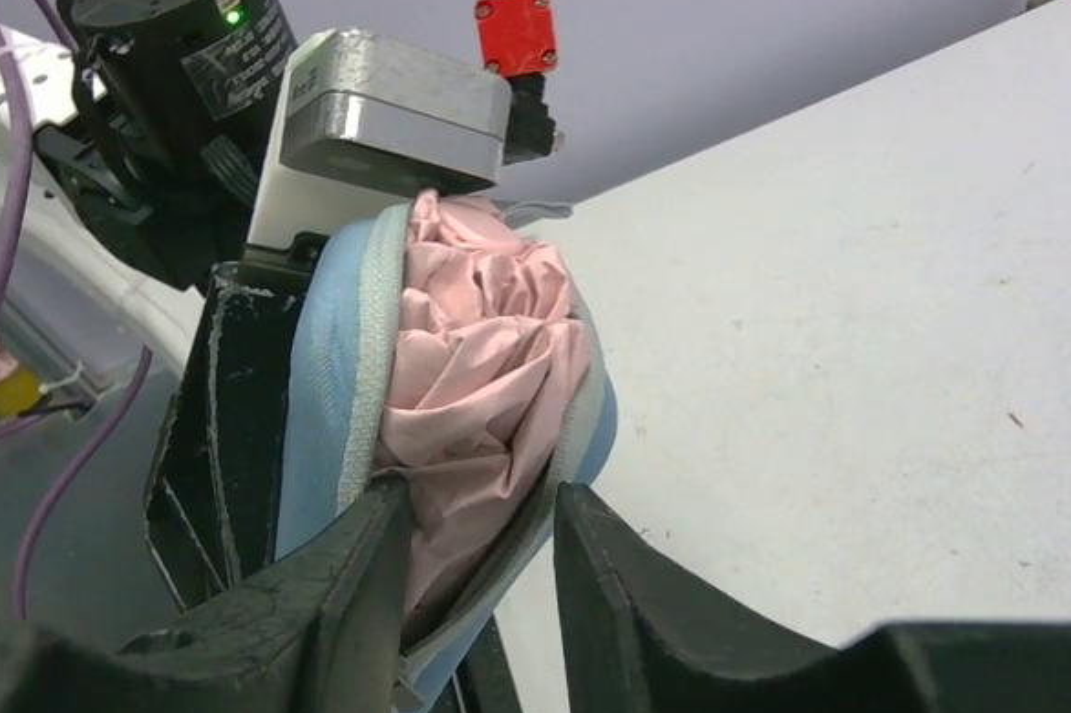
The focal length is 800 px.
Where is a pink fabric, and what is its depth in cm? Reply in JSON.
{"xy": [492, 353], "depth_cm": 13.9}
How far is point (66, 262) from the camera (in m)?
0.468
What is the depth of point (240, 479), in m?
0.205
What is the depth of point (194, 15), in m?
0.214
